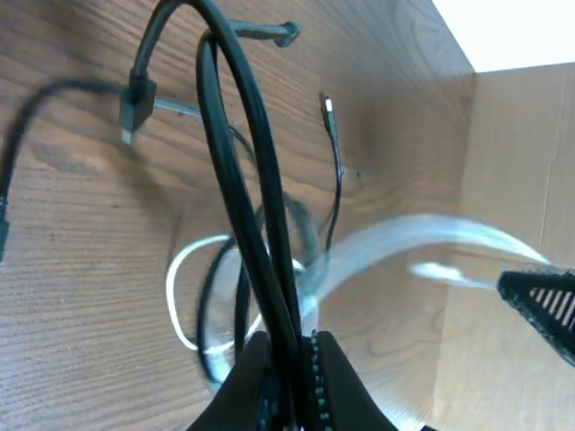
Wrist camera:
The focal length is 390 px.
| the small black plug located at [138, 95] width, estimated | 2cm |
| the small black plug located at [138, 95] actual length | 4cm |
